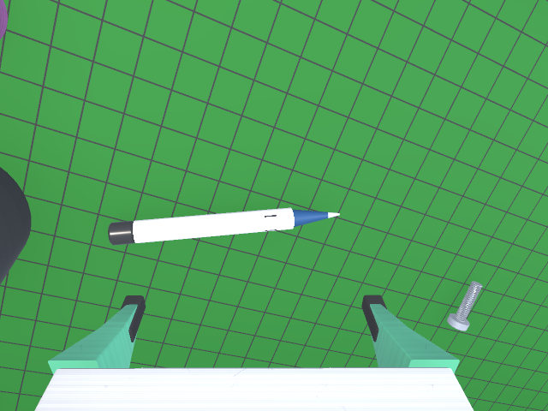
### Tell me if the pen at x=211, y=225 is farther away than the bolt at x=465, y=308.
no

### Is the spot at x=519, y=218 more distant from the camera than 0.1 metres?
yes

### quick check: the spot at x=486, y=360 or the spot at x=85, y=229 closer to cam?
the spot at x=85, y=229

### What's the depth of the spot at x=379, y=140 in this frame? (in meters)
0.181 metres

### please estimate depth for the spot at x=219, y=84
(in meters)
0.155 metres

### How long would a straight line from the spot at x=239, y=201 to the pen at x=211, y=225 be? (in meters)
0.019 metres

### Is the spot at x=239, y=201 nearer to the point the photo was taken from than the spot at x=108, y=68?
no

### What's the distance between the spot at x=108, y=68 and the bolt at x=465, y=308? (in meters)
0.230 metres

